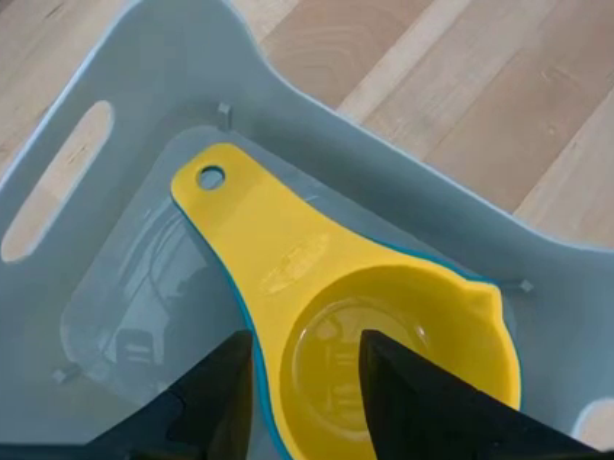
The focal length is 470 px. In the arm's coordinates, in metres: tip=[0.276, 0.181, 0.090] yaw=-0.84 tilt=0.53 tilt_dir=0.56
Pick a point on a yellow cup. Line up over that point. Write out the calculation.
Yellow cup: at (325, 285)
Spot straight below the gripper: (282, 347)
Offset right in the image: about 0.014 m
Offset up in the image: about 0.020 m
Image right, in the arm's axes = (cos(yaw), sin(yaw)) = (cos(-0.84), sin(-0.84)) = (0.667, -0.745)
Image up, in the arm's axes = (-sin(yaw), cos(yaw)) = (0.745, 0.667)
Move = offset right * image right + offset up * image up = 0.014 * (0.667, -0.745) + 0.020 * (0.745, 0.667) = (0.024, 0.003) m
Target = tip + move = (0.276, 0.181) + (0.024, 0.003) = (0.300, 0.184) m
Distance to move = sqrt(0.024^2 + 0.003^2) = 0.024 m
Lined up already (within 0.02 m)? 0.024 >= 0.02, so no
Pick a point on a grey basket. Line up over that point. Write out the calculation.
Grey basket: at (113, 304)
Spot straight below the gripper: (282, 347)
Offset right in the image: about -0.064 m
Offset up in the image: about 0.018 m
Image right, in the arm's axes = (cos(yaw), sin(yaw)) = (cos(-0.84), sin(-0.84)) = (0.667, -0.745)
Image up, in the arm's axes = (-sin(yaw), cos(yaw)) = (0.745, 0.667)
Move = offset right * image right + offset up * image up = -0.064 * (0.667, -0.745) + 0.018 * (0.745, 0.667) = (-0.029, 0.060) m
Target = tip + move = (0.276, 0.181) + (-0.029, 0.060) = (0.247, 0.241) m
Distance to move = sqrt((-0.029)^2 + 0.060^2) = 0.067 m
Lined up already (within 0.02 m)? 0.067 >= 0.02, so no
